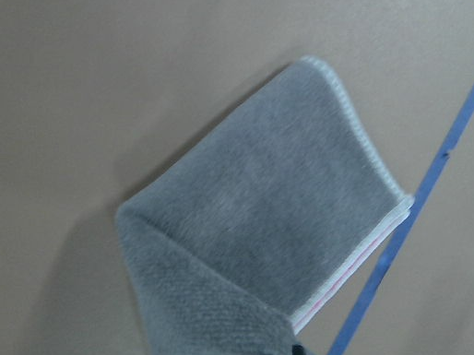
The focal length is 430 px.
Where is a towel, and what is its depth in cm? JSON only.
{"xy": [239, 242], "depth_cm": 23.1}
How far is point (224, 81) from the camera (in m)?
0.24
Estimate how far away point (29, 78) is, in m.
0.21
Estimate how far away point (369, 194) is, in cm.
26.1
